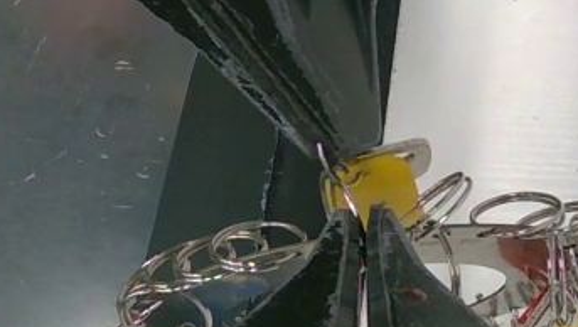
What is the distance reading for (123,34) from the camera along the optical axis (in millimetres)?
492

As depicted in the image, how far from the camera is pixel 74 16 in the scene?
512 millimetres

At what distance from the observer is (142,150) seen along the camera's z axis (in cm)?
45.2

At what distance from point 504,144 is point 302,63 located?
0.271 metres

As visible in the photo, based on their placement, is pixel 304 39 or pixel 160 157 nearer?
pixel 304 39

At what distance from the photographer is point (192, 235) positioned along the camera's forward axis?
41.9cm

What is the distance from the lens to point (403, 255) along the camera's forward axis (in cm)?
11.3

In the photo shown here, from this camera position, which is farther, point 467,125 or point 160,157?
point 160,157

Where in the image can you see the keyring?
(213, 270)

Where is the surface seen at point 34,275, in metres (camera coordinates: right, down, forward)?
(-0.146, 0.065, 0.444)

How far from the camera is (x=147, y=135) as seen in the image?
455 mm

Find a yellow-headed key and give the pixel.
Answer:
(391, 182)

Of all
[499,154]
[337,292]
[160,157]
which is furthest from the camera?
[160,157]

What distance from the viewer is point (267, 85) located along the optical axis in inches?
5.48

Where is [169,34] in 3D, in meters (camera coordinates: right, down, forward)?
(-0.075, -0.084, 0.480)

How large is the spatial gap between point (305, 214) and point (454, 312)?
312 mm

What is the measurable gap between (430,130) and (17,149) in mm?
264

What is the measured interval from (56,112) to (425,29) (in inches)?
9.52

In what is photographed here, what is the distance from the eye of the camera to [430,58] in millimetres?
413
